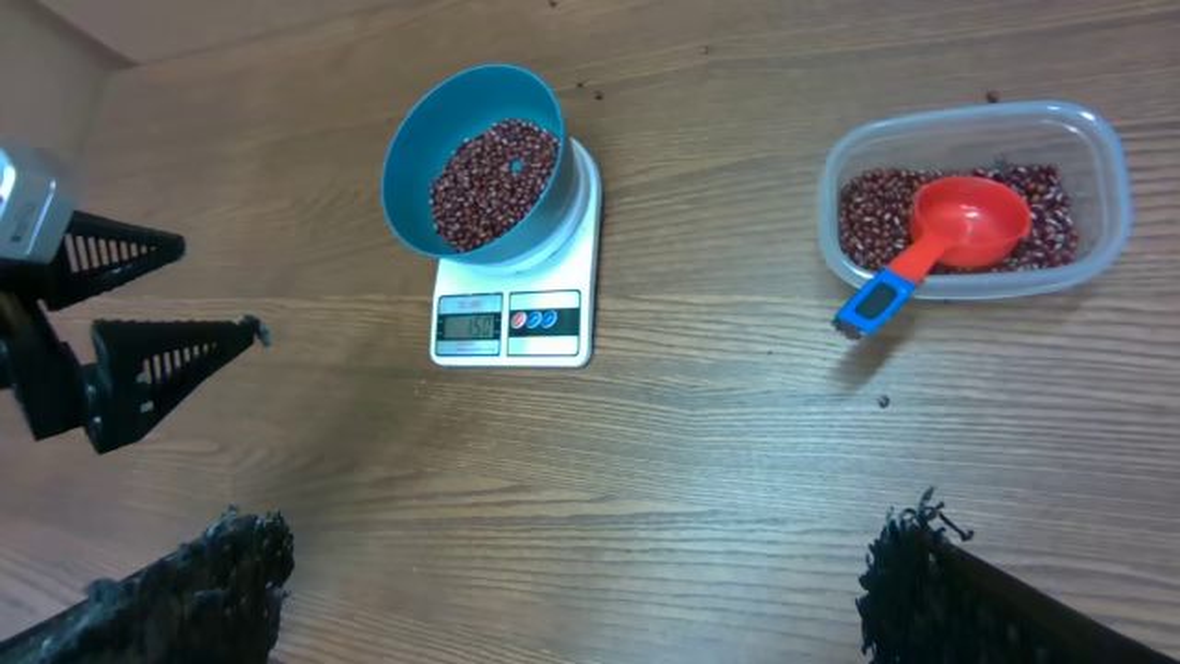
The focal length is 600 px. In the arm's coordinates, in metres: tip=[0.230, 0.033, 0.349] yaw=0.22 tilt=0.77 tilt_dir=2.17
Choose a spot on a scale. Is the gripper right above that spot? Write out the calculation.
Scale: pixel (513, 307)
Going straight down, the gripper lands at: (763, 510)
Error right in the image ≈ -0.195 m
Error up in the image ≈ 0.168 m
Image right, in the arm's axes = (cos(yaw), sin(yaw)) = (cos(0.22), sin(0.22)) = (0.976, 0.218)
Image up, in the arm's axes = (-sin(yaw), cos(yaw)) = (-0.218, 0.976)
Move = error right × image right + error up × image up = -0.195 × (0.976, 0.218) + 0.168 × (-0.218, 0.976) = (-0.227, 0.121) m
Target = tip + move = (0.230, 0.033) + (-0.227, 0.121) = (0.003, 0.154) m
Length of the move = √((-0.227)² + 0.121²) = 0.257 m
Lined up (within 0.02 m)? 0.257 ≥ 0.02, so no
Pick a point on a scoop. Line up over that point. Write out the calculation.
Scoop: pixel (972, 218)
Going straight down, the gripper lands at: (763, 510)
Error right in the image ≈ 0.147 m
Error up in the image ≈ 0.181 m
Image right, in the arm's axes = (cos(yaw), sin(yaw)) = (cos(0.22), sin(0.22)) = (0.976, 0.218)
Image up, in the arm's axes = (-sin(yaw), cos(yaw)) = (-0.218, 0.976)
Move = error right × image right + error up × image up = 0.147 × (0.976, 0.218) + 0.181 × (-0.218, 0.976) = (0.104, 0.209) m
Target = tip + move = (0.230, 0.033) + (0.104, 0.209) = (0.334, 0.242) m
Length of the move = √(0.104² + 0.209²) = 0.233 m
Lined up already (within 0.02 m)? 0.233 ≥ 0.02, so no
